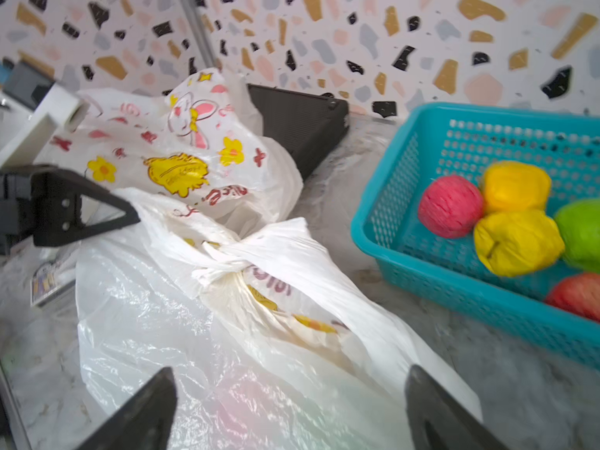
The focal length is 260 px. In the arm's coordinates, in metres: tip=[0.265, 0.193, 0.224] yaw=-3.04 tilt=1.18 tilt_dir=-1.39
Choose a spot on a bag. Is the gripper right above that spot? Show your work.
Bag: at (182, 144)
Spot straight below the gripper: (335, 437)
Offset right in the picture ≈ -0.142 m
Offset up in the picture ≈ 0.251 m
Picture right, in the arm's axes = (cos(yaw), sin(yaw)) = (cos(-3.04), sin(-3.04)) = (-0.995, -0.101)
Picture up, in the arm's axes = (-sin(yaw), cos(yaw)) = (0.101, -0.995)
Move = offset right × picture right + offset up × picture up = -0.142 × (-0.995, -0.101) + 0.251 × (0.101, -0.995) = (0.167, -0.235) m
Goal = tip + move = (0.265, 0.193) + (0.167, -0.235) = (0.432, -0.042) m
Distance to move = √(0.167² + (-0.235)²) = 0.288 m
Lined up (within 0.02 m)? 0.288 ≥ 0.02, so no
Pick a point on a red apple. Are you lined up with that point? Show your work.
Red apple: at (596, 297)
Spot straight below the gripper: (335, 437)
Offset right in the picture ≈ 0.241 m
Offset up in the picture ≈ 0.086 m
Picture right, in the arm's axes = (cos(yaw), sin(yaw)) = (cos(-3.04), sin(-3.04)) = (-0.995, -0.101)
Picture up, in the arm's axes = (-sin(yaw), cos(yaw)) = (0.101, -0.995)
Move = offset right × picture right + offset up × picture up = 0.241 × (-0.995, -0.101) + 0.086 × (0.101, -0.995) = (-0.231, -0.110) m
Goal = tip + move = (0.265, 0.193) + (-0.231, -0.110) = (0.034, 0.083) m
Distance to move = √((-0.231)² + (-0.110)²) = 0.256 m
Lined up (within 0.02 m)? 0.256 ≥ 0.02, so no
